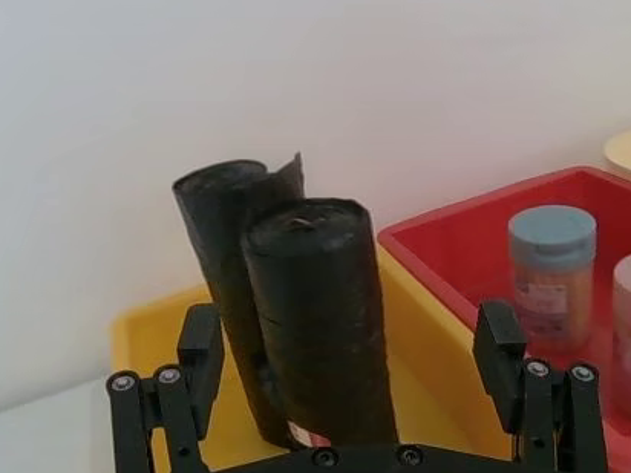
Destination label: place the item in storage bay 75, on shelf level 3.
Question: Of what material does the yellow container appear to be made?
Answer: Plastic

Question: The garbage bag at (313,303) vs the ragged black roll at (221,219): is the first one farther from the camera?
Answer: no

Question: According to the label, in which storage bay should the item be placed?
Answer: Bay 75

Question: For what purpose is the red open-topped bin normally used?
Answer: Holding or storing items

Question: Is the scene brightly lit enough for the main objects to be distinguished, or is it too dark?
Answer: Sufficiently lit

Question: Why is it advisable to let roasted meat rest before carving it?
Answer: Resting allows the juices to redistribute, so that the meat remains moist when carved.

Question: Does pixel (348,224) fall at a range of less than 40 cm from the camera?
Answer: yes

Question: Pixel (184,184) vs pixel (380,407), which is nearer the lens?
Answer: pixel (380,407)

